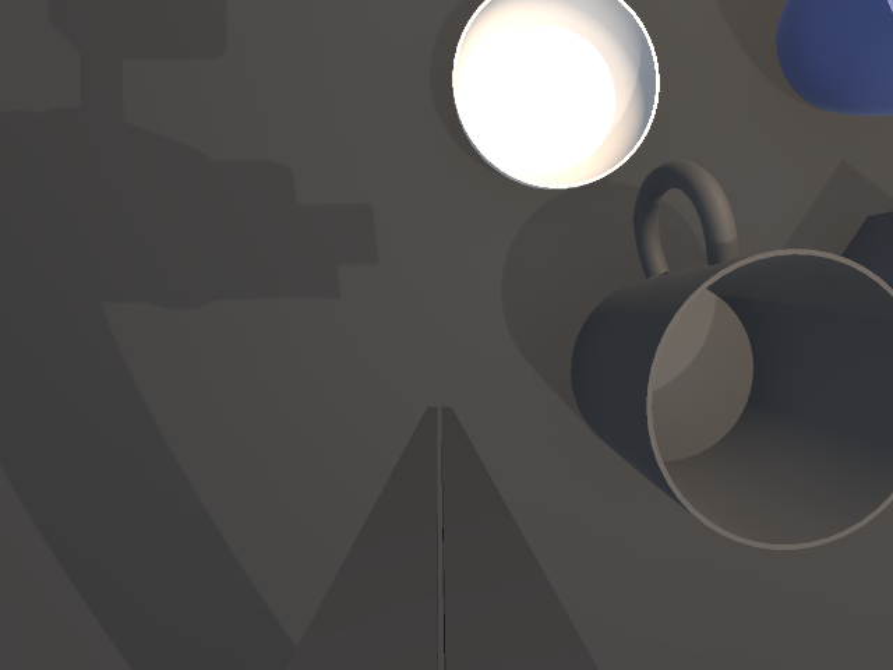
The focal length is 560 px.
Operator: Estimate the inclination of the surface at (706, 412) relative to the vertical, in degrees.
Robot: 90 degrees
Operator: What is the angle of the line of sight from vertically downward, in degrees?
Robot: 5 degrees
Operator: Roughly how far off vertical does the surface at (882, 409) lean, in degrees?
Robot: 2 degrees
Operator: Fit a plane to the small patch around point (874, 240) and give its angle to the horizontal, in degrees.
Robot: 90 degrees
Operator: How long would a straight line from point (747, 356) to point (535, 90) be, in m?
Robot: 0.16 m
